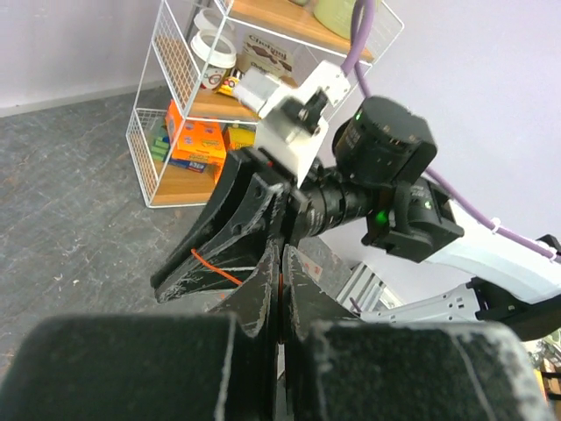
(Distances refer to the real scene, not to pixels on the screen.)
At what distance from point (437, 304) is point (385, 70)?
0.44 meters

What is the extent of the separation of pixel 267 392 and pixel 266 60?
26.64 inches

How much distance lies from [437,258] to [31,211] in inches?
24.33

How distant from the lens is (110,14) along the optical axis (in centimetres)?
67.5

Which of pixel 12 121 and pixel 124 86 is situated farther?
pixel 124 86

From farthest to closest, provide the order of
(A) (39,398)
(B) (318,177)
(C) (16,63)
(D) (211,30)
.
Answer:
(C) (16,63) → (D) (211,30) → (B) (318,177) → (A) (39,398)

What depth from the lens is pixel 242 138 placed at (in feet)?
2.59

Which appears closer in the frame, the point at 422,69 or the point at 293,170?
the point at 293,170

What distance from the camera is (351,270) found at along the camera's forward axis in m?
0.89

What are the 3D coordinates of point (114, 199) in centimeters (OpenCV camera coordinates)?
(-32.8, -2.3, 65.4)

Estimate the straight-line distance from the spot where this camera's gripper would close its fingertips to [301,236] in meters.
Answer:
0.12

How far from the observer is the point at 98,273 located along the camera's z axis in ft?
1.85

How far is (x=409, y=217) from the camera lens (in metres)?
0.30

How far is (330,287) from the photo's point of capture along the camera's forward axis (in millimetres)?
811

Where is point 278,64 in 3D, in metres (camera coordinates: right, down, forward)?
(-0.015, -0.284, 0.663)

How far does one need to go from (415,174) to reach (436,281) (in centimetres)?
64.0

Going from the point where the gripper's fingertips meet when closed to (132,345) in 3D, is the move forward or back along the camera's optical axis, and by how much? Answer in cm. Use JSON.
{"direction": "back", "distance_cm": 11.7}

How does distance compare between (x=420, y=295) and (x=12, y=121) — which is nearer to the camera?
(x=12, y=121)

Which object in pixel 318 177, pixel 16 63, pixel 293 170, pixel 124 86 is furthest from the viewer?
pixel 124 86

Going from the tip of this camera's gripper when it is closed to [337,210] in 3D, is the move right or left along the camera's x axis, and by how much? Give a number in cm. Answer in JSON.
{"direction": "right", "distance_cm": 4.5}

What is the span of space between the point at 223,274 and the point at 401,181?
16.4 cm

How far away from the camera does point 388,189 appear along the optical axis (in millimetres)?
291

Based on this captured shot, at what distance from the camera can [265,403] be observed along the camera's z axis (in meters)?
0.06

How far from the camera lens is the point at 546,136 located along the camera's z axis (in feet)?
1.88

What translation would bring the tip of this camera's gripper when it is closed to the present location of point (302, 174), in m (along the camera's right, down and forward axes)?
(0.014, -0.046, 0.093)

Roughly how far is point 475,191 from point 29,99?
90.1 cm

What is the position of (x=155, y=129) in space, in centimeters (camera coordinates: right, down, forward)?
(-27.4, -17.2, 71.8)
